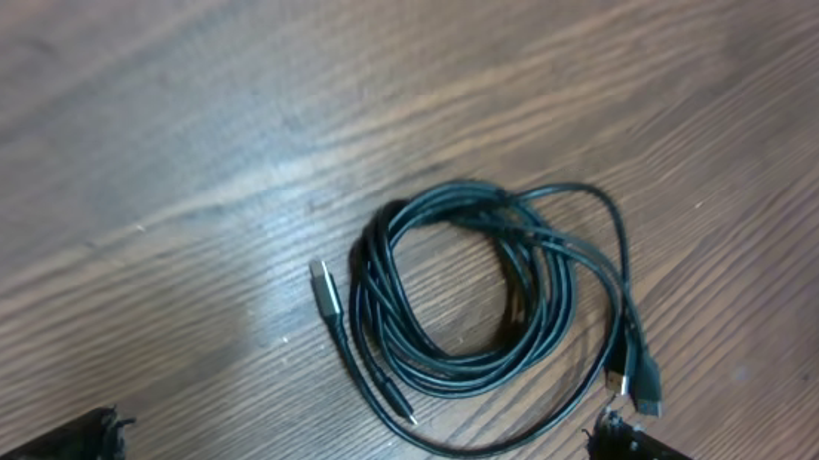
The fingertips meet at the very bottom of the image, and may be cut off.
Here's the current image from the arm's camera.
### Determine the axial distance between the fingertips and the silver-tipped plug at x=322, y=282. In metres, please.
0.150

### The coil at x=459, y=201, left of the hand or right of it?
right

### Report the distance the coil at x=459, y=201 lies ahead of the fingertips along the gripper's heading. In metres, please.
0.174

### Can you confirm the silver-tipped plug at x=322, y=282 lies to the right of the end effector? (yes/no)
No.

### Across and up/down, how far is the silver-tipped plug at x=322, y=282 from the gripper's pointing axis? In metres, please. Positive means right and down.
(-0.021, 0.044)

